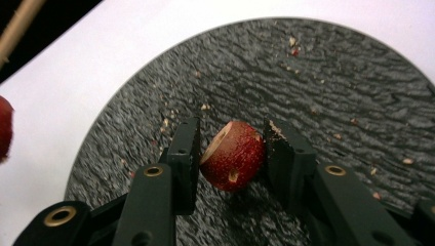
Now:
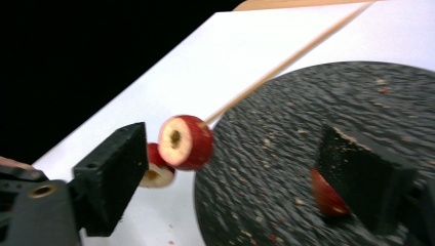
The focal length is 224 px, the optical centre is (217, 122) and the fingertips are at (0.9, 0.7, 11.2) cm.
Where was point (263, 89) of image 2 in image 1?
[167, 57]
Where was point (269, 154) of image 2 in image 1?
[167, 137]
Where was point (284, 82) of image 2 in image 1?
[192, 47]
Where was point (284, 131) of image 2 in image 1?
[187, 108]
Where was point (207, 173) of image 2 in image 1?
[87, 168]
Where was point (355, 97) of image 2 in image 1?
[266, 62]
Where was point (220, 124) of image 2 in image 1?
[111, 103]
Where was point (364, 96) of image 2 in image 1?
[276, 60]
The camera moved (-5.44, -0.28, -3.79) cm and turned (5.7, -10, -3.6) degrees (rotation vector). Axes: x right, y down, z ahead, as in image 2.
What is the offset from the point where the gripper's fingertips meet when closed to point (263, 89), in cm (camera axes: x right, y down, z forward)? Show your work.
In image 1: (167, 57)
Lens distortion: small
With the camera's turn undone = (167, 57) rotated by (-5.7, 10, 3.6) degrees = (211, 80)
Disparity in x = 211 - 263 = -52 px
Pixels from centre = 211 - 217 = -6 px
Depth = (focal length · move right - pixels from centre · move ahead) / disparity = (224 · (-5.44) - (-6) · (-3.79)) / (-52) = (-1218.56 - 22.74) / (-52) = -1241.3 / (-52) = 23.9 cm
Right of the camera = (x - centre x) · depth / focal length = (263 - 217) · 23.9 / 224 = 4.9 cm
Down from the camera = (y - centre y) · depth / focal length = (89 - 122) · 23.9 / 224 = -3.5 cm
From the fingertips = (right, down, depth) - fingertips = (4.9, -3.5, 23.9) - (0.9, 0.7, 11.2) = (4.0, -4.2, 12.7) cm
If I closed now, would that point be between the fingertips? no
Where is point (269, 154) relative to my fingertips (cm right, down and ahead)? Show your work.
In image 1: (167, 137)
Lens distortion: small
With the camera's turn undone = (167, 137) rotated by (-5.7, 10, 3.6) degrees = (205, 157)
Disparity in x = 205 - 269 = -64 px
Pixels from centre = 205 - 217 = -12 px
Depth = (focal length · move right - pixels from centre · move ahead) / disparity = (224 · (-5.44) - (-12) · (-3.79)) / (-64) = (-1218.56 - 45.48) / (-64) = -1264.04 / (-64) = 19.8 cm
Right of the camera = (x - centre x) · depth / focal length = (269 - 217) · 19.8 / 224 = 4.6 cm
Down from the camera = (y - centre y) · depth / focal length = (154 - 122) · 19.8 / 224 = 2.8 cm
From the fingertips = (right, down, depth) - fingertips = (4.6, 2.8, 19.8) - (0.9, 0.7, 11.2) = (3.7, 2.1, 8.6) cm
If I closed now, would that point be between the fingertips? no
